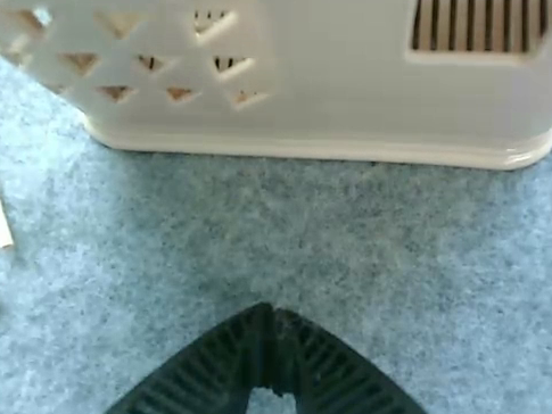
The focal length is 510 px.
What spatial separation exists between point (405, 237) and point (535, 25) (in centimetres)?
7.0

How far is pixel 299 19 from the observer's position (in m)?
0.086

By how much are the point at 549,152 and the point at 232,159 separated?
0.298 feet

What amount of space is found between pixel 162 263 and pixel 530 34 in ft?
0.403

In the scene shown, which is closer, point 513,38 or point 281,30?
point 281,30

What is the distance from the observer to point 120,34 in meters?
0.100

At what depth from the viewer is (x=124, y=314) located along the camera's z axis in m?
0.149

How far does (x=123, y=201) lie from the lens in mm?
157

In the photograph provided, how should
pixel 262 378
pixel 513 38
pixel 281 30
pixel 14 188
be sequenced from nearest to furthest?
pixel 281 30
pixel 262 378
pixel 513 38
pixel 14 188

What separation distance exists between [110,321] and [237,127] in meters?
0.066

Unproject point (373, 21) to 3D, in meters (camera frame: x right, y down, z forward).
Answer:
(0.016, -0.030, 0.084)

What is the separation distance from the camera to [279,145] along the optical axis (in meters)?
0.146

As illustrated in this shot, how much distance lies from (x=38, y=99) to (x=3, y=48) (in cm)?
6.2

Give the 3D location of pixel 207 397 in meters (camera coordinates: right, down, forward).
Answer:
(-0.012, 0.035, 0.094)

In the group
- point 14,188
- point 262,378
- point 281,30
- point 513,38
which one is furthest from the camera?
point 14,188

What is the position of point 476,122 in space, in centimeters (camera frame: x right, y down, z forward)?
(4.8, -2.0, 12.0)

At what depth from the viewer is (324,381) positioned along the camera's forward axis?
3.88 inches

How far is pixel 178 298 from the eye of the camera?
14.8 cm

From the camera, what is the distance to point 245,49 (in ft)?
0.322

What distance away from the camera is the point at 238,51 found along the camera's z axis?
0.099 m

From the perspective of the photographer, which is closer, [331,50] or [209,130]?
[331,50]

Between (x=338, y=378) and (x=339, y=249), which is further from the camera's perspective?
(x=339, y=249)
